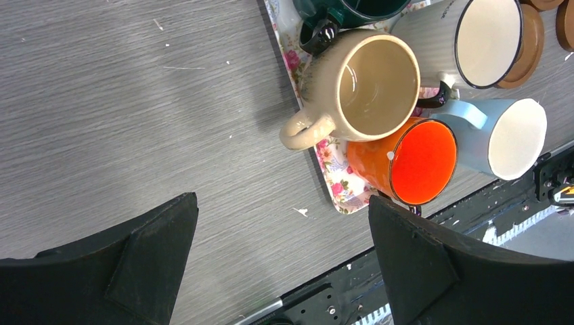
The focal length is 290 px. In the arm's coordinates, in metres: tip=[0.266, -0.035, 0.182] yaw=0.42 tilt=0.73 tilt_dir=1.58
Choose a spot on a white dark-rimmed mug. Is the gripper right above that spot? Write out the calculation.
White dark-rimmed mug: pixel (461, 34)
Going straight down, the gripper lands at: (228, 148)
Gap right in the picture ≈ 0.205 m
Gap up in the picture ≈ 0.111 m
Picture right, in the arm's axes = (cos(yaw), sin(yaw)) = (cos(0.42), sin(0.42)) = (0.913, 0.408)
Picture up, in the arm's axes = (-sin(yaw), cos(yaw)) = (-0.408, 0.913)
Move = gap right × picture right + gap up × picture up = 0.205 × (0.913, 0.408) + 0.111 × (-0.408, 0.913) = (0.142, 0.185) m
Target = tip + move = (0.266, -0.035) + (0.142, 0.185) = (0.408, 0.150) m
Distance to move = √(0.142² + 0.185²) = 0.233 m
Lined up (within 0.02 m)? 0.233 ≥ 0.02, so no
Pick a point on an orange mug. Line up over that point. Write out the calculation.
Orange mug: pixel (405, 162)
Going straight down, the gripper lands at: (228, 148)
Gap right in the picture ≈ 0.155 m
Gap up in the picture ≈ -0.009 m
Picture right, in the arm's axes = (cos(yaw), sin(yaw)) = (cos(0.42), sin(0.42)) = (0.913, 0.408)
Picture up, in the arm's axes = (-sin(yaw), cos(yaw)) = (-0.408, 0.913)
Move = gap right × picture right + gap up × picture up = 0.155 × (0.913, 0.408) + (-0.009) × (-0.408, 0.913) = (0.145, 0.055) m
Target = tip + move = (0.266, -0.035) + (0.145, 0.055) = (0.411, 0.020) m
Distance to move = √(0.145² + 0.055²) = 0.155 m
Lined up already (within 0.02 m)? 0.155 ≥ 0.02, so no
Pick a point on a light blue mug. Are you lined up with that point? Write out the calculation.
Light blue mug: pixel (497, 125)
Going straight down, the gripper lands at: (228, 148)
Gap right in the picture ≈ 0.235 m
Gap up in the picture ≈ 0.028 m
Picture right, in the arm's axes = (cos(yaw), sin(yaw)) = (cos(0.42), sin(0.42)) = (0.913, 0.408)
Picture up, in the arm's axes = (-sin(yaw), cos(yaw)) = (-0.408, 0.913)
Move = gap right × picture right + gap up × picture up = 0.235 × (0.913, 0.408) + 0.028 × (-0.408, 0.913) = (0.203, 0.121) m
Target = tip + move = (0.266, -0.035) + (0.203, 0.121) = (0.469, 0.086) m
Distance to move = √(0.203² + 0.121²) = 0.236 m
Lined up (within 0.02 m)? 0.236 ≥ 0.02, so no
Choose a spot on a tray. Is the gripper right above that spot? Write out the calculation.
Tray: pixel (351, 191)
Going straight down, the gripper lands at: (228, 148)
Gap right in the picture ≈ 0.153 m
Gap up in the picture ≈ -0.063 m
Picture right, in the arm's axes = (cos(yaw), sin(yaw)) = (cos(0.42), sin(0.42)) = (0.913, 0.408)
Picture up, in the arm's axes = (-sin(yaw), cos(yaw)) = (-0.408, 0.913)
Move = gap right × picture right + gap up × picture up = 0.153 × (0.913, 0.408) + (-0.063) × (-0.408, 0.913) = (0.165, 0.005) m
Target = tip + move = (0.266, -0.035) + (0.165, 0.005) = (0.431, -0.030) m
Distance to move = √(0.165² + 0.005²) = 0.165 m
Lined up (within 0.02 m)? 0.165 ≥ 0.02, so no
